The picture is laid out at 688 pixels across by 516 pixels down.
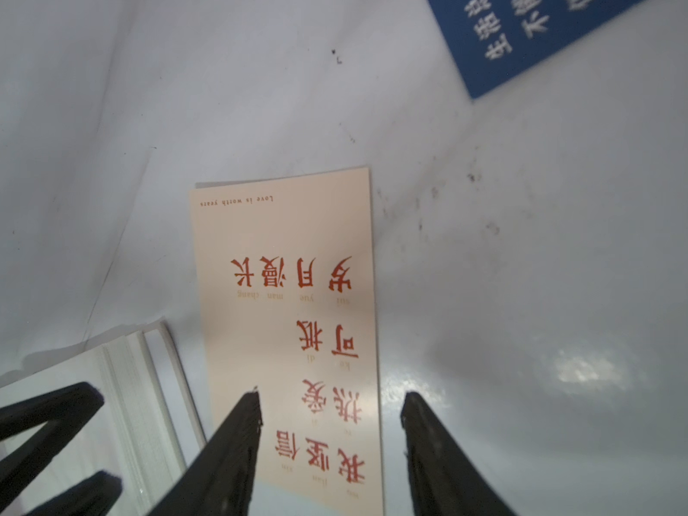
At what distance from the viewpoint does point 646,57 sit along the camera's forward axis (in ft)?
0.262

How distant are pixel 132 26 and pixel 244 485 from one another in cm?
20.7

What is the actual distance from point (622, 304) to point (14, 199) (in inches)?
14.78

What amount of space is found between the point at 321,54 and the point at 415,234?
0.075 metres

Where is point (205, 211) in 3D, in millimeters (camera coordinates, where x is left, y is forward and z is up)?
(71, 144, 23)

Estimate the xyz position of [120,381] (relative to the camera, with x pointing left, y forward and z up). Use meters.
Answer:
(0.143, 0.181, -0.073)

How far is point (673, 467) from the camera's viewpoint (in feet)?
0.298

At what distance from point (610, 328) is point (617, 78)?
2.61 inches

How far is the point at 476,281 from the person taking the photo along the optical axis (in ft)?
0.337

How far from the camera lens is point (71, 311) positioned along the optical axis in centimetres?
20.5

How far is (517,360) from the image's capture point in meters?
0.102

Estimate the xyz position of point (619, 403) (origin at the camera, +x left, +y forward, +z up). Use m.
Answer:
(-0.082, 0.093, -0.041)

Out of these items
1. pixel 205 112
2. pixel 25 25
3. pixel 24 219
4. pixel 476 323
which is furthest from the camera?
pixel 24 219

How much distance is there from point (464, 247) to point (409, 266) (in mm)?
20

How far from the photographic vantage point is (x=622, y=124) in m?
0.083

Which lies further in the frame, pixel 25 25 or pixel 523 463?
pixel 25 25

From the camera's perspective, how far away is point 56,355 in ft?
0.726

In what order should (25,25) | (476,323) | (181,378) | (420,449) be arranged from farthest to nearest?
(25,25)
(181,378)
(476,323)
(420,449)

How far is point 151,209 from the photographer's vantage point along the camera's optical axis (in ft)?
0.521

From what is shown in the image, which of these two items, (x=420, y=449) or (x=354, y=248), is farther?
(x=354, y=248)

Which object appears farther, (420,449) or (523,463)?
(523,463)

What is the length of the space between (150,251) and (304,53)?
132mm

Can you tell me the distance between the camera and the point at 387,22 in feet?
0.332
